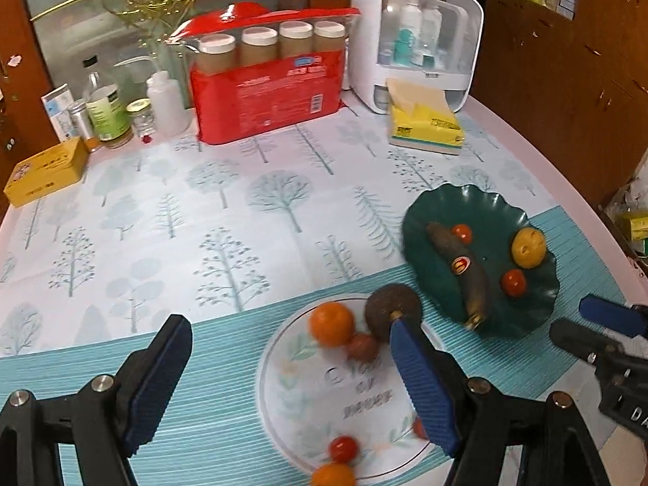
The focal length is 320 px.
Is the orange located at <330, 319> over 7 cm wide?
1: Yes
2: No
2: No
Direction check: does moving the orange located at <330, 319> to the small yellow fruit located at <528, 249> mean going left or right in the image?
1: left
2: right
2: right
For the red tomato located at <342, 448>, the stationary target, which direction must the small yellow fruit located at <528, 249> be moved horizontally in the image?
1: right
2: left
2: left
Tell me if the red tomato located at <342, 448> is up or down from the orange located at <330, 319> in this photo.
1: down
2: up
1: down
Considering only the image's vertical axis, to reach the small yellow fruit located at <528, 249>, which way does the red tomato located at <342, 448> need to move?
1: down
2: up
2: up
